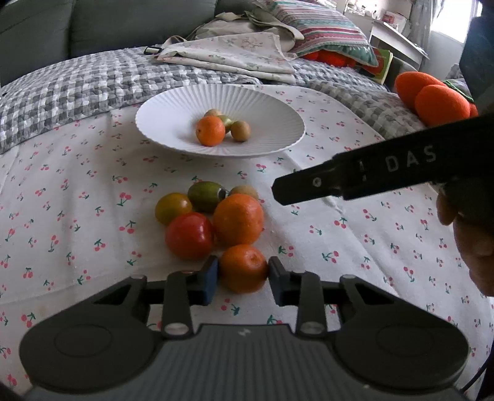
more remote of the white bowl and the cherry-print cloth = the white bowl
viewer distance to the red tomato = 6 inches
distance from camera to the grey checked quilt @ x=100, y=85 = 12 inches
